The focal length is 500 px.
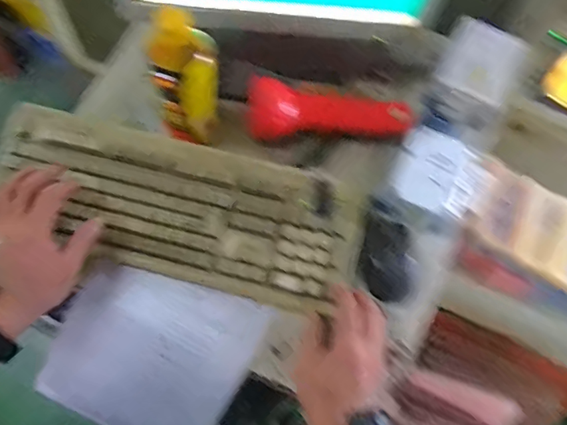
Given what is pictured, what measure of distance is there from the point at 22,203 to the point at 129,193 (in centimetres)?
12.6

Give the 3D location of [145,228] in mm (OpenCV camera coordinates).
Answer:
(-167, 19, 594)

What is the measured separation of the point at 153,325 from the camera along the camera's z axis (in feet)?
1.996

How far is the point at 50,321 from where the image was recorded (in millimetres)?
640

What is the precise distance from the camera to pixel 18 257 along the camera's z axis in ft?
1.709

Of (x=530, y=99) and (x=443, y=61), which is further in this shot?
(x=530, y=99)

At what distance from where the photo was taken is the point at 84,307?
1.963 feet

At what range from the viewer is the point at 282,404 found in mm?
617

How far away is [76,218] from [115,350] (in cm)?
17.7

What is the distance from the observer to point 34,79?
79.46 inches

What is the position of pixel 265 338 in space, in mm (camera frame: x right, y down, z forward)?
(-21, 145, 578)

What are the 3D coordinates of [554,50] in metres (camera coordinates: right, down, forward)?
(0.402, -0.241, 0.776)

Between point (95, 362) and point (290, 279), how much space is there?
26.7 centimetres

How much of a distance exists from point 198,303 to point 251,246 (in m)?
0.096

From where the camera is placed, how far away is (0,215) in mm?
524

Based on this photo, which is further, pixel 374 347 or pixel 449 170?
pixel 449 170

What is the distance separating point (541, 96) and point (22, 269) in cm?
77.6

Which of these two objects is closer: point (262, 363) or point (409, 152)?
point (262, 363)

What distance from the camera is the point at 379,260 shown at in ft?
2.005

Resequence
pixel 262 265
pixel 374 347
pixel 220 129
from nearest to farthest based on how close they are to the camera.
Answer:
pixel 374 347 → pixel 262 265 → pixel 220 129

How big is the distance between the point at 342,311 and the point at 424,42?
346 millimetres

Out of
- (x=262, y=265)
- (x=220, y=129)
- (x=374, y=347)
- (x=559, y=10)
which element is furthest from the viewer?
(x=559, y=10)

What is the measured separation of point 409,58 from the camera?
25.77 inches
